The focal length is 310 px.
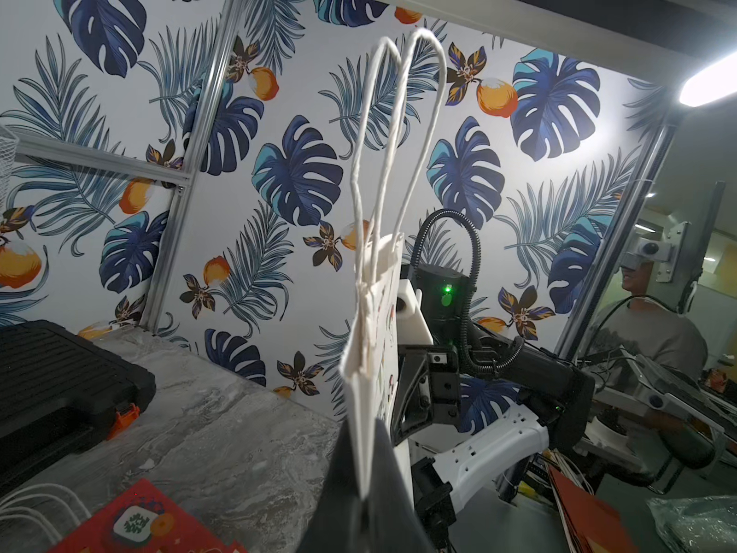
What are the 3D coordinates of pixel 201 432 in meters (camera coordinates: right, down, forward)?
(-0.320, 0.279, 0.603)

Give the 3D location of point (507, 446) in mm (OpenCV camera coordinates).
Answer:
(214, 244, 491)

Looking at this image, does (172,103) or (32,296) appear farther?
(172,103)

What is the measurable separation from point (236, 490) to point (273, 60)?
2.896 feet

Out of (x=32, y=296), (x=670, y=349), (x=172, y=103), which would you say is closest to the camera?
(x=32, y=296)

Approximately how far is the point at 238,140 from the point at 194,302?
17.43 inches

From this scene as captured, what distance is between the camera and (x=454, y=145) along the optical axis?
720mm

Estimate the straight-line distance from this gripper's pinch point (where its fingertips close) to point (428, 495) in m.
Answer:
0.473

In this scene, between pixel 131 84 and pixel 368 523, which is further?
pixel 131 84

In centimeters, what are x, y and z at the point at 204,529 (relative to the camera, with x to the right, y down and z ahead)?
(-22.8, 32.9, 44.5)

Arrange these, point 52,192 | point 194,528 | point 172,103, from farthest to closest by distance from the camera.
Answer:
point 172,103, point 52,192, point 194,528

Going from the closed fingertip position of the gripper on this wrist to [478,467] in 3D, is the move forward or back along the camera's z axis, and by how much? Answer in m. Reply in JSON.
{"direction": "forward", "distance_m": 0.390}

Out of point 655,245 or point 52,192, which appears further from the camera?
point 655,245

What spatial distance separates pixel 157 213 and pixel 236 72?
40.4cm

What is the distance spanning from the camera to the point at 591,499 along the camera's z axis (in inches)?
31.22

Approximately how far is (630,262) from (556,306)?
16.9 centimetres

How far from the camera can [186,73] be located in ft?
2.365

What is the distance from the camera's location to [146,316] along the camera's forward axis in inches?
34.44

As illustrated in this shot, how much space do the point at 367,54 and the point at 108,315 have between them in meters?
0.889

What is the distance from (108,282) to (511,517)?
3.491 feet

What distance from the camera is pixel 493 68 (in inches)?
26.97

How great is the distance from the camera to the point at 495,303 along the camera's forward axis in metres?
0.757

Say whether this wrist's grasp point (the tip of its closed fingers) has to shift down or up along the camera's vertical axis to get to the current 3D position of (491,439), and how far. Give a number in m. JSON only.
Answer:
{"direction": "down", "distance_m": 0.194}

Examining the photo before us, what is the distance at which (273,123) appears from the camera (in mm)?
784

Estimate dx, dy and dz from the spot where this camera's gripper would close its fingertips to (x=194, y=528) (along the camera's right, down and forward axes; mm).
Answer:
(-240, 278, 343)

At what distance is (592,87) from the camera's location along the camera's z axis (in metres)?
0.661

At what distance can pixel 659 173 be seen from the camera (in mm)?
641
